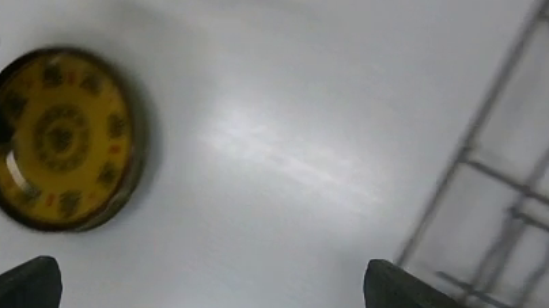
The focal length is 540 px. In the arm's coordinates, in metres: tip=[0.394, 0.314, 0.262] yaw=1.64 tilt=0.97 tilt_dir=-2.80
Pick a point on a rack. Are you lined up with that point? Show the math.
Rack: pixel (545, 193)
Spot straight below the gripper: (354, 245)
Gap right in the image ≈ 0.119 m
Gap up in the image ≈ 0.034 m
Image right, in the arm's axes = (cos(yaw), sin(yaw)) = (cos(1.64), sin(1.64)) = (-0.069, 0.998)
Image up, in the arm's axes = (-sin(yaw), cos(yaw)) = (-0.998, -0.069)
Move = gap right × image right + gap up × image up = 0.119 × (-0.069, 0.998) + 0.034 × (-0.998, -0.069) = (-0.042, 0.116) m
Goal = tip + move = (0.394, 0.314) + (-0.042, 0.116) = (0.352, 0.430) m
Length of the move = √((-0.042)² + 0.116²) = 0.123 m
Lined up (within 0.02 m)? 0.123 ≥ 0.02, so no
